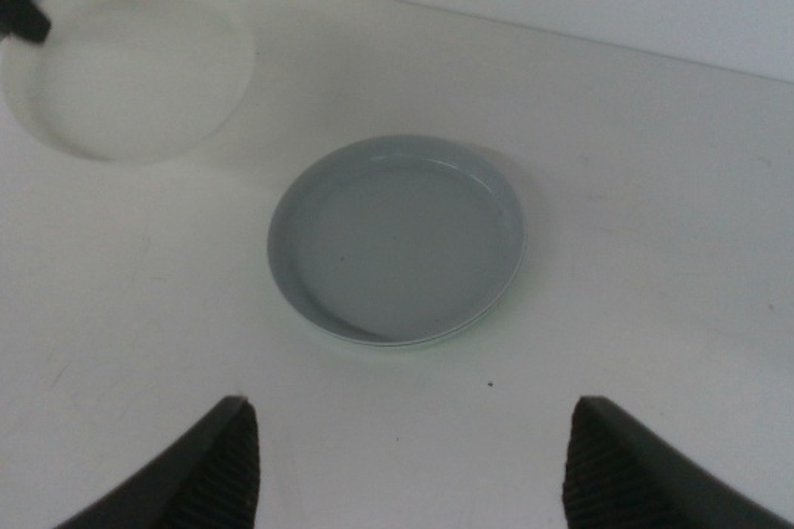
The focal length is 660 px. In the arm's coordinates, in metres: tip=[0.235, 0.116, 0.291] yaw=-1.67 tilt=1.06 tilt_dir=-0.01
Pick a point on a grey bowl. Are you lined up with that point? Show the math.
Grey bowl: pixel (396, 243)
Where the gripper would land if it went straight down: below the picture
Gap right in the picture ≈ -0.033 m
Gap up in the picture ≈ 0.274 m
Picture right, in the arm's axes = (cos(yaw), sin(yaw)) = (cos(-1.67), sin(-1.67)) = (-0.099, -0.995)
Picture up, in the arm's axes = (-sin(yaw), cos(yaw)) = (0.995, -0.099)
Move = gap right × picture right + gap up × picture up = -0.033 × (-0.099, -0.995) + 0.274 × (0.995, -0.099) = (0.276, 0.006) m
Goal = tip + move = (0.235, 0.116) + (0.276, 0.006) = (0.511, 0.122) m
Distance to move = √(0.276² + 0.006²) = 0.276 m
Lined up (within 0.02 m)? 0.276 ≥ 0.02, so no
